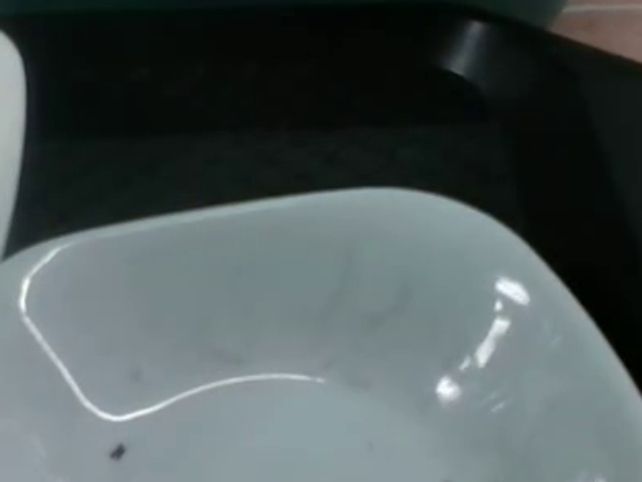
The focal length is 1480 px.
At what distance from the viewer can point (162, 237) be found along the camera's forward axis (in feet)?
1.03

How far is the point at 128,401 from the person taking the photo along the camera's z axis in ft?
1.02

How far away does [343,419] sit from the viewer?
1.022 feet

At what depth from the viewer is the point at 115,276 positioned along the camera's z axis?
311 millimetres

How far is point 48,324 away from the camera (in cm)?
30.4

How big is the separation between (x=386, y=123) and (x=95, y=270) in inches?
4.54

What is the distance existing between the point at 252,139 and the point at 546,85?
0.254ft

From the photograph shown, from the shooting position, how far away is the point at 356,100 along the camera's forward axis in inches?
15.93

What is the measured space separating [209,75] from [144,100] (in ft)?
0.07

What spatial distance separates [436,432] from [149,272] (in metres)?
0.07

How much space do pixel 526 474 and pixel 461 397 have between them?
25 millimetres

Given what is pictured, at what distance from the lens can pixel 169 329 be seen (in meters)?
0.32

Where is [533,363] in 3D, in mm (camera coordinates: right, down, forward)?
(41, 24, 293)

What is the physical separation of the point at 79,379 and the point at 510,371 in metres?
0.09

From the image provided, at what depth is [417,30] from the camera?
1.358ft

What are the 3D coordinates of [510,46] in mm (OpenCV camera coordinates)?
(50, -52, 399)

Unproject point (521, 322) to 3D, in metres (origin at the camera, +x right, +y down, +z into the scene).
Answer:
(0.040, 0.016, 0.297)

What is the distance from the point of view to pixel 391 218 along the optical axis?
12.39 inches
